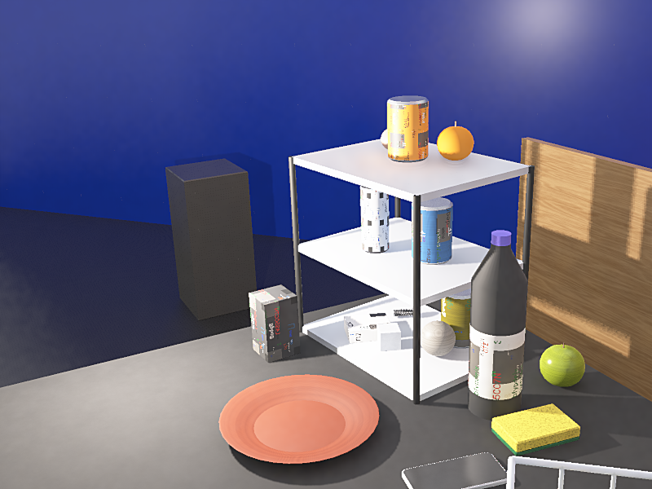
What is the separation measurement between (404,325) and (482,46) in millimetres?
2249

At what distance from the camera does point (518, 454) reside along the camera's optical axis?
1.165 meters

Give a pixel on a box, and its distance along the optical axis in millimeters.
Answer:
[275, 323], 1453 millimeters

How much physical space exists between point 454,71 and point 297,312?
7.816ft

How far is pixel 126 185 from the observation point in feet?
14.914

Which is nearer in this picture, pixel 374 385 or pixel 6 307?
pixel 374 385

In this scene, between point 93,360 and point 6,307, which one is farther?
point 6,307

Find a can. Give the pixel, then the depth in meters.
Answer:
[374, 220], 1.437 meters

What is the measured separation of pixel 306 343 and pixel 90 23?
10.935 feet

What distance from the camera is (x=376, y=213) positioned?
1432mm

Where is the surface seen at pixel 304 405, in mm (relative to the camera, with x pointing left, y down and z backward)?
(37, 277, -1317)

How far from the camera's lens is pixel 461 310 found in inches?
56.65

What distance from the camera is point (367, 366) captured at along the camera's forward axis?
4.656 feet

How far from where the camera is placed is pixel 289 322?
1470 mm

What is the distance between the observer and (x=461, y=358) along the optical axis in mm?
1435

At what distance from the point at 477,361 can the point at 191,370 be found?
0.548 meters

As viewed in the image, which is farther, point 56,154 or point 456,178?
point 56,154

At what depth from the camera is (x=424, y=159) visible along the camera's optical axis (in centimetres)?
139.9

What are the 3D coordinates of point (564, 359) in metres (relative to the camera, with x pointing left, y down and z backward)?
(-0.409, 0.198, -1.316)
